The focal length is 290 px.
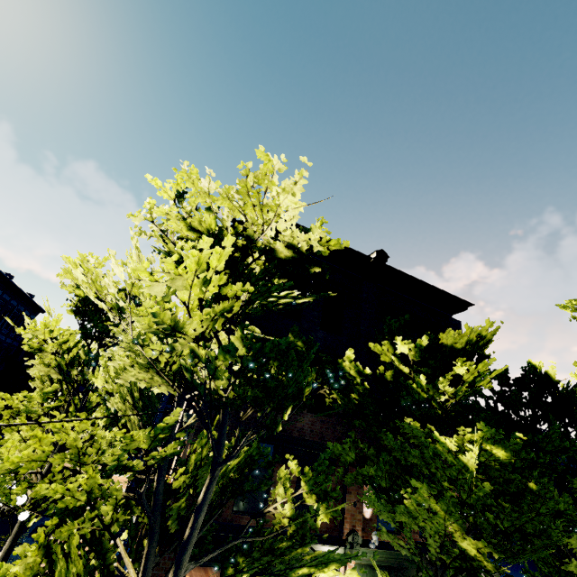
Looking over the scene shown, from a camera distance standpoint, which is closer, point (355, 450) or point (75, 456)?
point (75, 456)

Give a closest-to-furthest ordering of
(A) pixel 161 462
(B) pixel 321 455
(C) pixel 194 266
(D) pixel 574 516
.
(C) pixel 194 266 < (A) pixel 161 462 < (B) pixel 321 455 < (D) pixel 574 516

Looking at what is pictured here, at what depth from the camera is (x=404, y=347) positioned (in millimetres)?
7332

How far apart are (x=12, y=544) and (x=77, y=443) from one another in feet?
21.0

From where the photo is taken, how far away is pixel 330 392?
6012mm

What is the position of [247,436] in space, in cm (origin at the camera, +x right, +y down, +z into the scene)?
(-59, 212, 412)

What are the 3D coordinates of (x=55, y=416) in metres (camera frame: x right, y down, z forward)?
(-36.50, 20.12, 45.19)

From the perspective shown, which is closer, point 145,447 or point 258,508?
point 145,447

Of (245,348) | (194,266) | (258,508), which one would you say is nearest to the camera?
(194,266)

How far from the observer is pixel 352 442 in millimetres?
7508

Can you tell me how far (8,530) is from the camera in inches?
546

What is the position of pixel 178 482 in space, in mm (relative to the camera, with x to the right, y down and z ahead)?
(-1793, 3180, 4723)

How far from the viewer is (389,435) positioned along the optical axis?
273 inches

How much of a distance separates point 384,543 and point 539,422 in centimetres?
647

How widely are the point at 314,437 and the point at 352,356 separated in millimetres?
4436

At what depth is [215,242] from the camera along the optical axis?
16.5 feet

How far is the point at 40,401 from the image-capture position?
9.00 meters

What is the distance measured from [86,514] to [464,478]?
681cm

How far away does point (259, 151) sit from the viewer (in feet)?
13.4

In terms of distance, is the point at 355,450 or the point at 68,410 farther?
the point at 68,410

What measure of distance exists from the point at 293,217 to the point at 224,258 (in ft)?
5.51

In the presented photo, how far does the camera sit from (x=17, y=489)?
4785mm

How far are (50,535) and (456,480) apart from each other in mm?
18672
